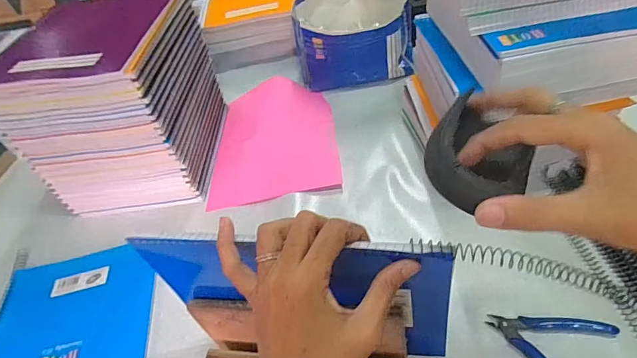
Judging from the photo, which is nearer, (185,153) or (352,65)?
(185,153)

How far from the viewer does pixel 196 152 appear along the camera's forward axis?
627mm

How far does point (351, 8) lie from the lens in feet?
2.655

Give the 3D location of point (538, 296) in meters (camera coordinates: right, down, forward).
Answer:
(0.246, 0.131, 0.424)

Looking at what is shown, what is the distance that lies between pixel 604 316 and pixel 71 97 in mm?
664

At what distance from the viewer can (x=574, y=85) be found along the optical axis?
41.8 cm

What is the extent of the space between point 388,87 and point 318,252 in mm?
542

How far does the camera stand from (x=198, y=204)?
629 mm

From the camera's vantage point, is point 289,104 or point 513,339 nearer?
point 513,339

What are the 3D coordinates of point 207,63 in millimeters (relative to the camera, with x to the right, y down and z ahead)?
(-183, -194, 686)

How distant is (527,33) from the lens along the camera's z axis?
0.380m

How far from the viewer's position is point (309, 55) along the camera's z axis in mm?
701

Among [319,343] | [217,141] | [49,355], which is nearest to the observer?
[319,343]

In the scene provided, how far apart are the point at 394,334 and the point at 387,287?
4.95 inches

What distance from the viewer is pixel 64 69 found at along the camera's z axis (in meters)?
0.521

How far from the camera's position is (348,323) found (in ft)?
0.845

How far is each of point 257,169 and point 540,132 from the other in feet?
1.600

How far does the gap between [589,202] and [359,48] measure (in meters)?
0.546

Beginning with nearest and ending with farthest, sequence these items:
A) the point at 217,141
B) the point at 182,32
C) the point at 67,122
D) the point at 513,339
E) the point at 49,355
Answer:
the point at 513,339, the point at 49,355, the point at 67,122, the point at 182,32, the point at 217,141

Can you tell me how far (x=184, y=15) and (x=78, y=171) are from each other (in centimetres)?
27.2

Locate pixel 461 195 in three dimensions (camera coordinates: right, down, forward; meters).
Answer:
(0.085, 0.010, 0.229)

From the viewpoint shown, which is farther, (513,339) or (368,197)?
(368,197)

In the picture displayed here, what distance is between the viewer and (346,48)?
0.687 m
